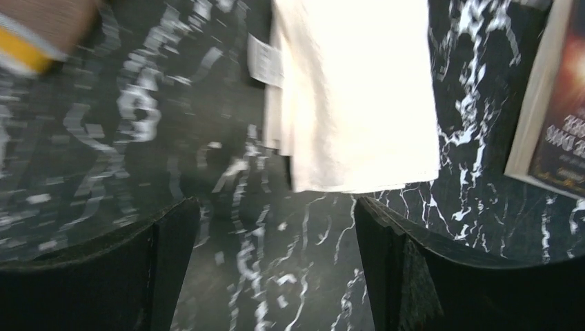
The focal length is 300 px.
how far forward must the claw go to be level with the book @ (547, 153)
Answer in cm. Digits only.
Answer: 11.4
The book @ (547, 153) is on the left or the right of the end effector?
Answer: right
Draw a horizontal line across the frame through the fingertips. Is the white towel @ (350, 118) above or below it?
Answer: above
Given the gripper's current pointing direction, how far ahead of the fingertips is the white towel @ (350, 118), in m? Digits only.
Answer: 0.096
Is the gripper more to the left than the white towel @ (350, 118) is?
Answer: yes
